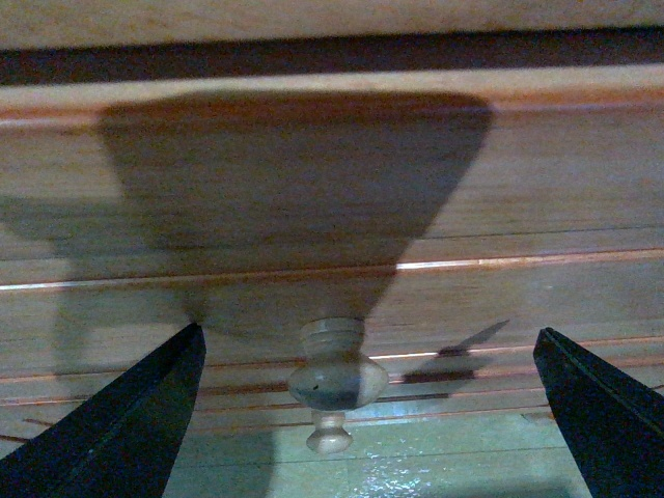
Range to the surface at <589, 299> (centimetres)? 9.7 cm
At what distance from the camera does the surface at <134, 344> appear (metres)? 0.106 m
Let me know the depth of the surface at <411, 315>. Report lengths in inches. 3.9 in
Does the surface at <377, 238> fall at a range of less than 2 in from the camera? no
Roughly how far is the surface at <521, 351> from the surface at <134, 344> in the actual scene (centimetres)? 11.6 cm
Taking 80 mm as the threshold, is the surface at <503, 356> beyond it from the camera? yes
